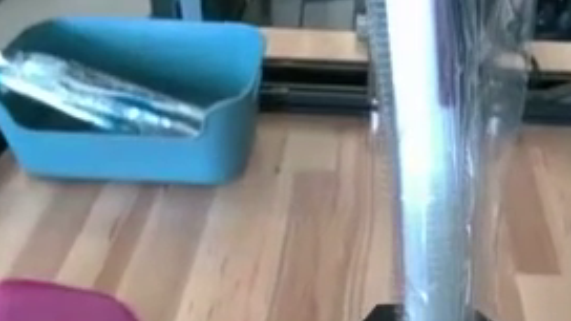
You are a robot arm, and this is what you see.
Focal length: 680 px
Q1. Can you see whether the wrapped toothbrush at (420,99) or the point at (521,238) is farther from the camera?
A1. the point at (521,238)

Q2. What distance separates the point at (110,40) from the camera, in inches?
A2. 24.5 inches

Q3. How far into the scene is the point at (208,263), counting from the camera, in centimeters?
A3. 47.5 centimeters

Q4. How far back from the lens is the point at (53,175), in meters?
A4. 0.553 meters

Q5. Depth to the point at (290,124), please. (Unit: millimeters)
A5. 624 millimeters

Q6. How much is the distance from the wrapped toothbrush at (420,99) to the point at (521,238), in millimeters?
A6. 437 millimeters

